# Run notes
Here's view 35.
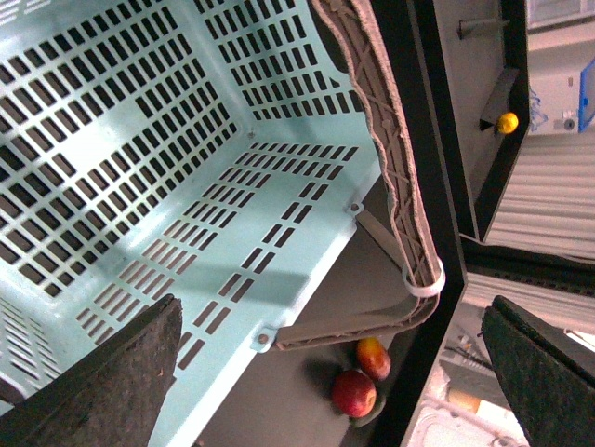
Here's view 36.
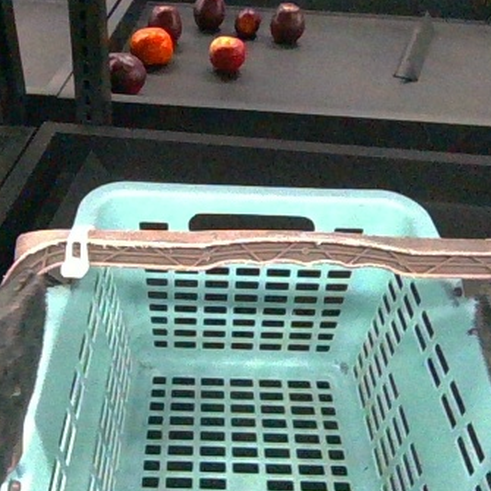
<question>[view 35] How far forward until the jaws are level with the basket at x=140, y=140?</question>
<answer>Moving straight along its axis, the tool tip reaches the level of the basket at x=140, y=140 after 28.7 cm.</answer>
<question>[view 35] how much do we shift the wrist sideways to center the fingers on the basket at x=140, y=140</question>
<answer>The left-right offset of the basket at x=140, y=140 with respect to the end effector is 16.8 cm to the left.</answer>
